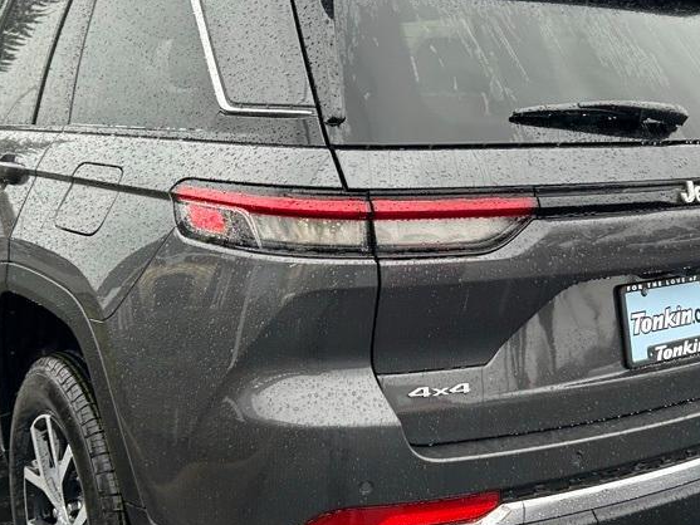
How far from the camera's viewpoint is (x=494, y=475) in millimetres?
1891

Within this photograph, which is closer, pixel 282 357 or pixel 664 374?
pixel 282 357

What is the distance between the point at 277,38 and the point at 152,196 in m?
0.43

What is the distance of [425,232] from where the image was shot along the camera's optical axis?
181 cm

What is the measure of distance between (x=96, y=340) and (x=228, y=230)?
0.50 metres

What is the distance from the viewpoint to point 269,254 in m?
1.79

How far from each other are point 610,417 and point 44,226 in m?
1.48

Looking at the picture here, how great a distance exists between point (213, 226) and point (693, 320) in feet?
3.77

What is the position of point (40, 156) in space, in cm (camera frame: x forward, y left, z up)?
(261, 86, 29)

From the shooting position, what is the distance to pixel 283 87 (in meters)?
1.90

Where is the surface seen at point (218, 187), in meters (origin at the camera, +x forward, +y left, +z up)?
(1.89, 0.27, 0.15)

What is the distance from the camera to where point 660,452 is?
213cm

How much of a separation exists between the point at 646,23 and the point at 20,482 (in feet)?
7.07

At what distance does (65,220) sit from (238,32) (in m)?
0.69

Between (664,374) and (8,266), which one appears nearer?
(664,374)

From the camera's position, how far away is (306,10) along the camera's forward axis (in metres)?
1.95

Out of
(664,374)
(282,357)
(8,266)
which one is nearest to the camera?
(282,357)

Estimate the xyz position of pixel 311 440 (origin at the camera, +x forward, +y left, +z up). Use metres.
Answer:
(1.76, 0.07, -0.33)

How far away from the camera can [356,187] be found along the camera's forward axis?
1776 millimetres

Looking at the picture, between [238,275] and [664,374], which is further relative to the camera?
[664,374]

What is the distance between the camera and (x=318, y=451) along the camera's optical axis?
1.77 metres

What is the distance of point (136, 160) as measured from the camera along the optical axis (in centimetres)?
215

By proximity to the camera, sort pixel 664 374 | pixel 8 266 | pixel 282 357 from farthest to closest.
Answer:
pixel 8 266 → pixel 664 374 → pixel 282 357
